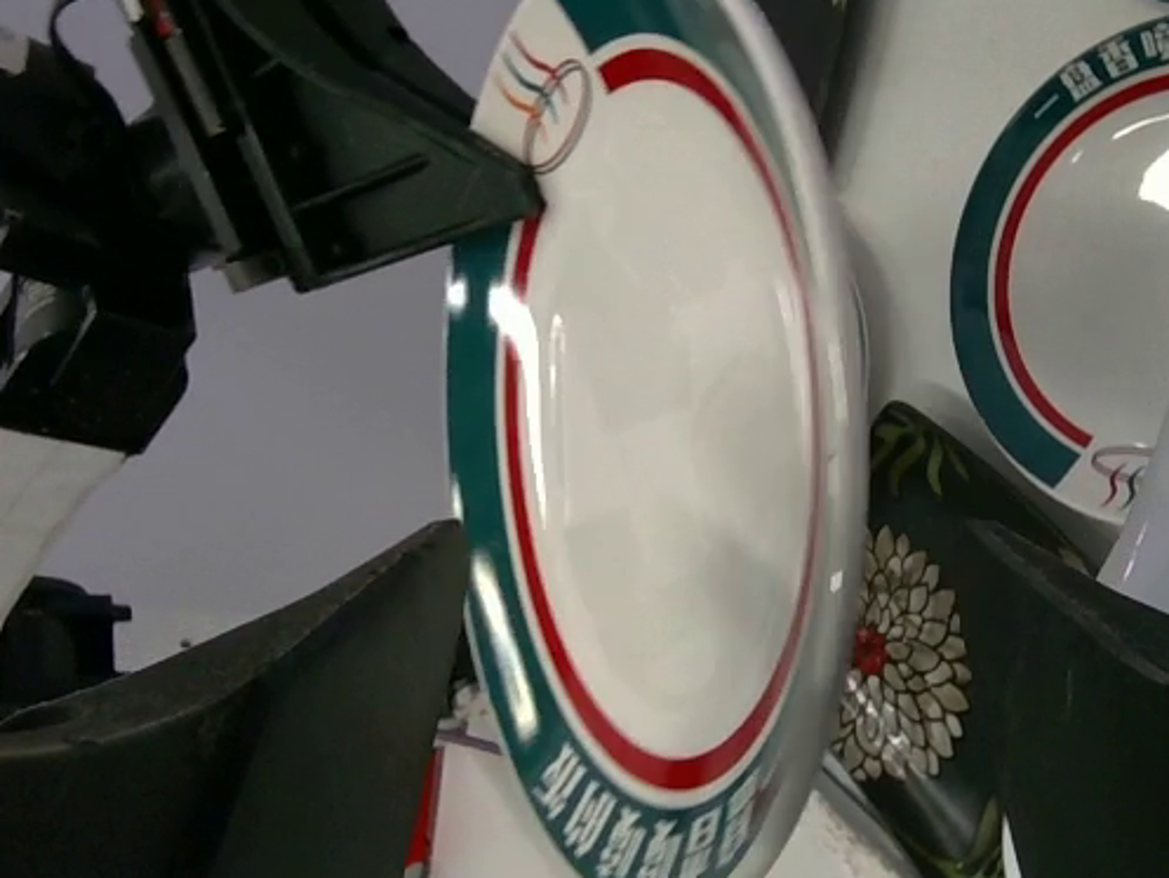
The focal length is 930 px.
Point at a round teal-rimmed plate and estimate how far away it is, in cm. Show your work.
Pixel: (1085, 234)
Endpoints: (1028, 477), (1130, 32)
Size in pixels = √((1130 - 1028)² + (477 - 32)²) = 457 px
Real size ≈ 19.0 cm
Depth = focal length · real size / size in pixels = 930 · 19.0 / 457 = 38.7 cm
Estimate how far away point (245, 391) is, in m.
0.819
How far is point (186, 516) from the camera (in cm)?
82.6
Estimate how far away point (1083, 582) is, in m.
0.111
